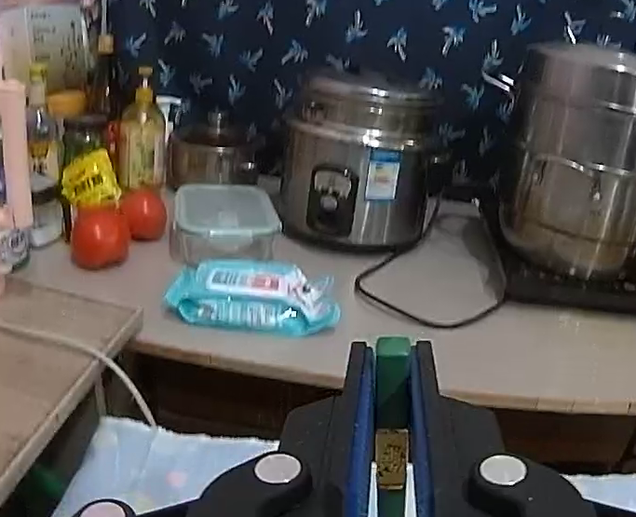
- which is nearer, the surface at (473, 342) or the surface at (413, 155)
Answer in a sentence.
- Of the surface at (473, 342) and the surface at (413, 155), the one in front from the camera's view is the surface at (473, 342).
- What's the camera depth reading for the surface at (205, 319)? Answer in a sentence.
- The surface at (205, 319) is at a depth of 25.7 inches.
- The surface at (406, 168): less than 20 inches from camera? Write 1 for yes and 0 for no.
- 0
